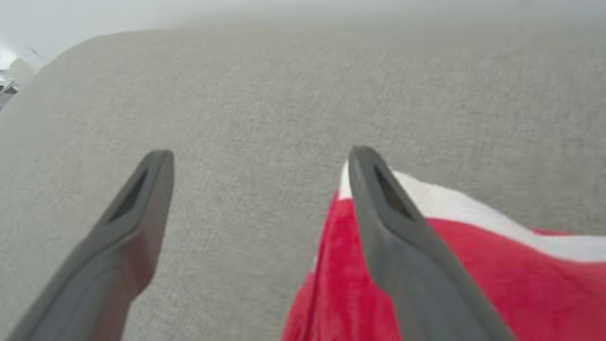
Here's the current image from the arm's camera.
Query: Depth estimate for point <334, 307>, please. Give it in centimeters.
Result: 21.9 cm
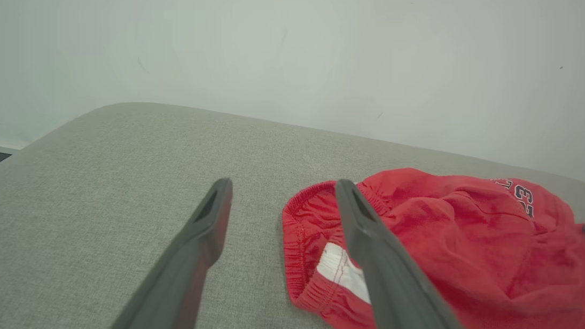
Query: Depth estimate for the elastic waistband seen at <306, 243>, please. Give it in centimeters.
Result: 21.0 cm
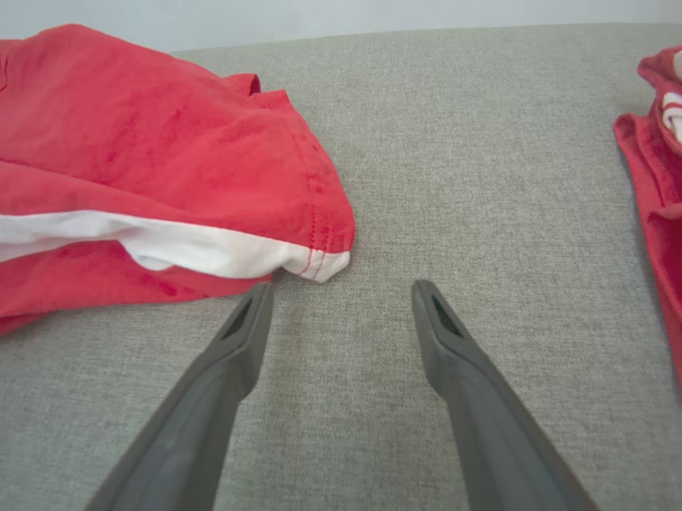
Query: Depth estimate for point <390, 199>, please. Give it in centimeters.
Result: 16.1 cm
